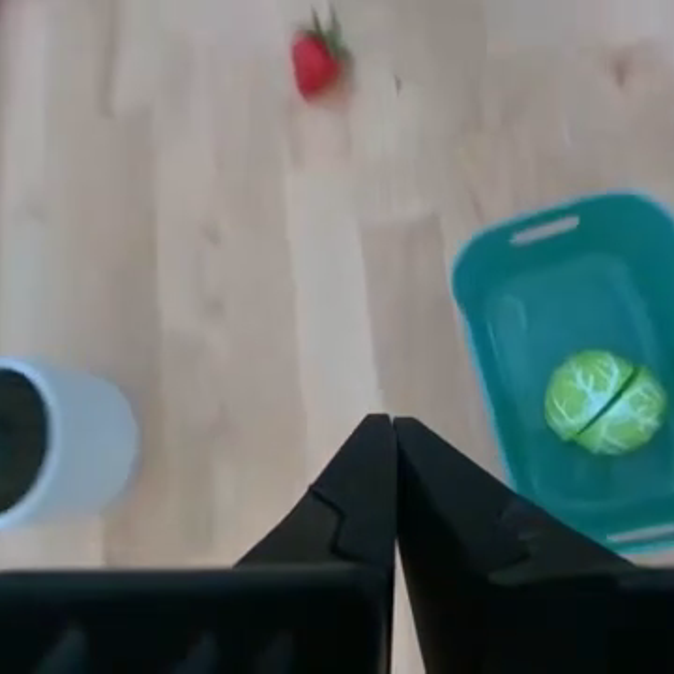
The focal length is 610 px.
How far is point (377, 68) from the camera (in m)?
0.391
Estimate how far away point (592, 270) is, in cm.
32.7
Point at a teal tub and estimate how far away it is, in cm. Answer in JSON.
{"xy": [575, 278], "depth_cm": 33.0}
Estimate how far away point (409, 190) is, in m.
0.370
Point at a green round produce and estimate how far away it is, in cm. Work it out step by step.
Pixel: (605, 394)
Edges: (585, 449), (624, 359)
Span in pixels = √((624 − 585)² + (449 − 359)²) = 98 px
True span ≈ 4.5 cm
Depth = focal length × true span ÷ span in pixels = 610 × 4.5 ÷ 98 = 28.0 cm
